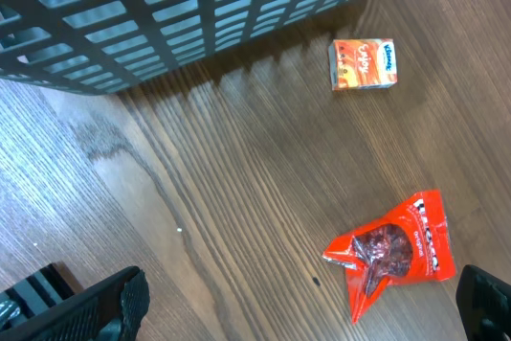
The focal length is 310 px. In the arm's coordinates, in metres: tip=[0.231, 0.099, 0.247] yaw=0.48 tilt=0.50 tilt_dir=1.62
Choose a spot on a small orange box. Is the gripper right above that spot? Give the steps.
Small orange box: at (363, 57)
Where the gripper would land: (250, 202)
Error right in the picture ≈ 0.121 m
Error up in the picture ≈ 0.163 m
Picture right, in the arm's axes = (cos(yaw), sin(yaw)) = (cos(0.48), sin(0.48)) = (0.887, 0.462)
Picture up, in the arm's axes = (-sin(yaw), cos(yaw)) = (-0.462, 0.887)
Move = error right * picture right + error up * picture up = 0.121 * (0.887, 0.462) + 0.163 * (-0.462, 0.887) = (0.032, 0.200) m
Target = tip + move = (0.231, 0.099) + (0.032, 0.200) = (0.263, 0.299) m
Distance to move = sqrt(0.032^2 + 0.200^2) = 0.203 m
Lined up (within 0.02 m)? 0.203 >= 0.02, so no
